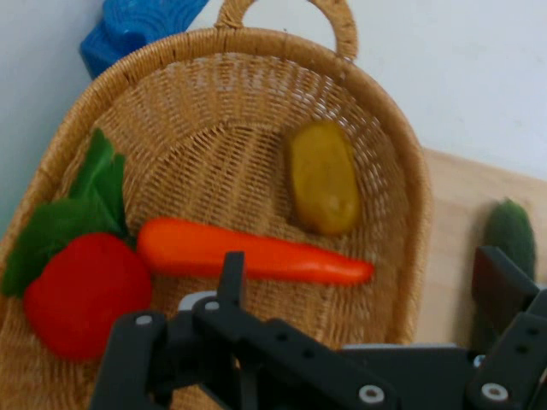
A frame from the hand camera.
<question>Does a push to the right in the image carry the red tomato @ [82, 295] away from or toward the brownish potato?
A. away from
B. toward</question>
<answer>B</answer>
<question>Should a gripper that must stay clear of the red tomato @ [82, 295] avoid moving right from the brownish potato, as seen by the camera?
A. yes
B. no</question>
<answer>B</answer>
